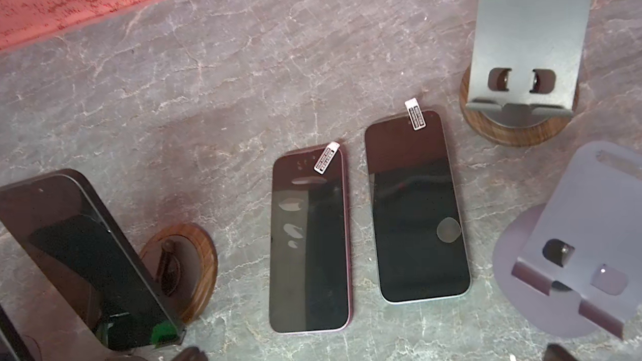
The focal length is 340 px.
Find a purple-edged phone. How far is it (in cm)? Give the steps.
Position in the image: (310, 241)
Edges: (271, 239), (350, 236)
Span in the image = sqrt((350 - 271)**2 + (239 - 236)**2) = 79 px
Actual span ~ 7.2 cm
Depth = focal length * actual span / span in the image = 340 * 7.2 / 79 = 31.0 cm
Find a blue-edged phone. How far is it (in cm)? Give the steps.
Position in the image: (417, 215)
Edges: (404, 114), (427, 299)
Span in the image = sqrt((427 - 404)**2 + (299 - 114)**2) = 186 px
Actual span ~ 14.7 cm
Depth = focal length * actual span / span in the image = 340 * 14.7 / 186 = 26.9 cm
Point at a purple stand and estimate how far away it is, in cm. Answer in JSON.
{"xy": [625, 225], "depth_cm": 17.1}
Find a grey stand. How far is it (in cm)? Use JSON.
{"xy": [529, 34], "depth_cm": 23.0}
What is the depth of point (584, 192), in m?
0.177
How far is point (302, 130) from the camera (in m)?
0.345
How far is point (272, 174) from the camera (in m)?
0.337
